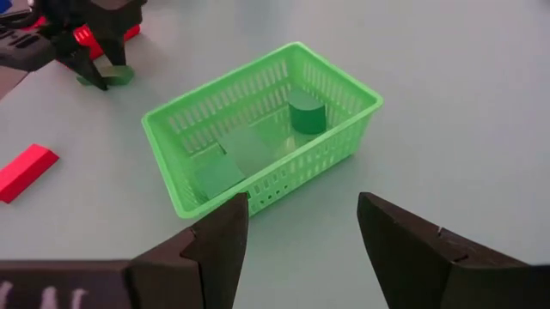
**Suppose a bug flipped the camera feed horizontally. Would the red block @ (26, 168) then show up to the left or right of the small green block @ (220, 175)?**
right

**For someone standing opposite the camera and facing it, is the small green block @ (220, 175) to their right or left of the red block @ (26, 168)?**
left

